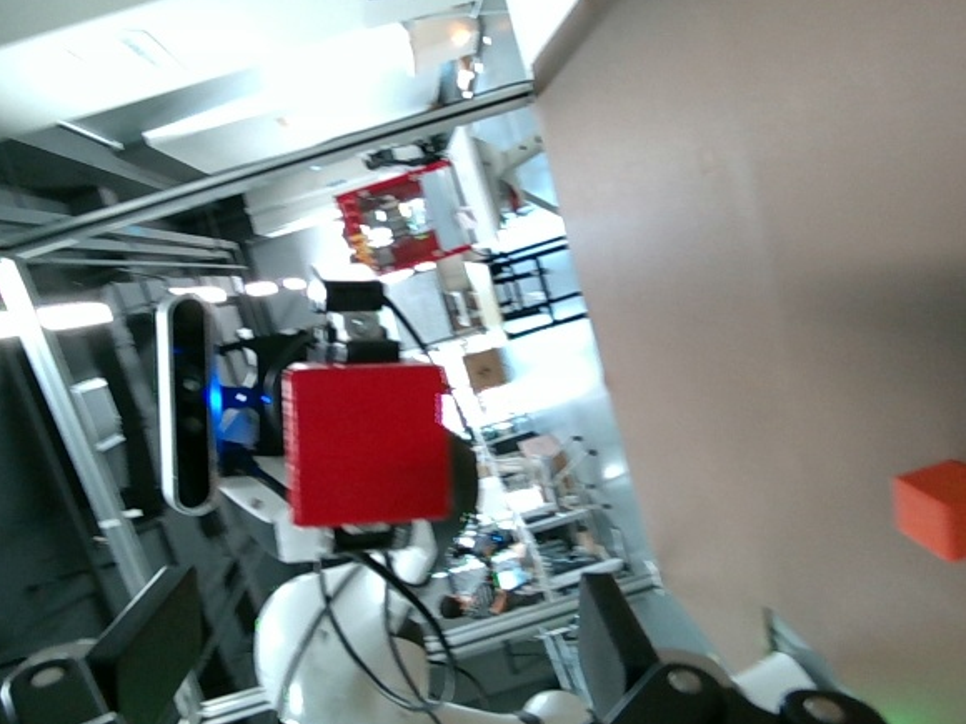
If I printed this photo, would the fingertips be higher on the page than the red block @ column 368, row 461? no
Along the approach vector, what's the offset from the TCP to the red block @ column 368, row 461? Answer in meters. 0.054 m
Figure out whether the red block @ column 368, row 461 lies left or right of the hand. left
